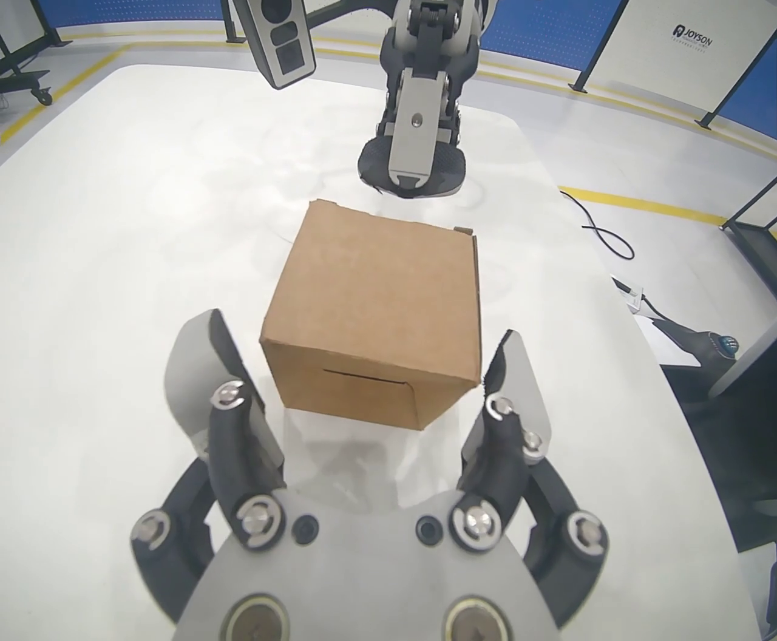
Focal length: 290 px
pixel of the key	Not in this picture.
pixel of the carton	(377, 303)
